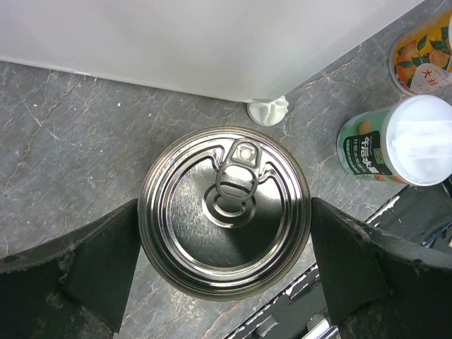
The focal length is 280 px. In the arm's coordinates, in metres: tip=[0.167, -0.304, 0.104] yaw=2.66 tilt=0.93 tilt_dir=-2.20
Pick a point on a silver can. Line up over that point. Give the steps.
Silver can: at (224, 200)
Going straight down, the gripper lands at: (226, 204)
Offset right in the image ≈ -0.004 m
Offset up in the image ≈ 0.004 m
Image right, in the arm's axes = (cos(yaw), sin(yaw)) = (cos(2.66), sin(2.66)) = (-0.886, 0.463)
Image up, in the arm's axes = (-sin(yaw), cos(yaw)) = (-0.463, -0.886)
Move = offset right · image right + offset up · image up = -0.004 · (-0.886, 0.463) + 0.004 · (-0.463, -0.886) = (0.002, -0.005) m
New position = tip + move = (0.167, -0.304) + (0.002, -0.005) = (0.169, -0.309) m
Length of the move = √(0.002² + (-0.005)²) = 0.005 m
Lined up before moving (within 0.02 m)? 0.005 < 0.02, so yes
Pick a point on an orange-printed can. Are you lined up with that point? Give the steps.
Orange-printed can: at (419, 56)
Going straight down, the gripper lands at: (226, 204)
Offset right in the image ≈ 0.185 m
Offset up in the image ≈ 0.121 m
Image right, in the arm's axes = (cos(yaw), sin(yaw)) = (cos(2.66), sin(2.66)) = (-0.886, 0.463)
Image up, in the arm's axes = (-sin(yaw), cos(yaw)) = (-0.463, -0.886)
Move = offset right · image right + offset up · image up = 0.185 · (-0.886, 0.463) + 0.121 · (-0.463, -0.886) = (-0.220, -0.022) m
New position = tip + move = (0.167, -0.304) + (-0.220, -0.022) = (-0.053, -0.326) m
Length of the move = √((-0.220)² + (-0.022)²) = 0.221 m
Lined up (within 0.02 m)? 0.221 ≥ 0.02, so no
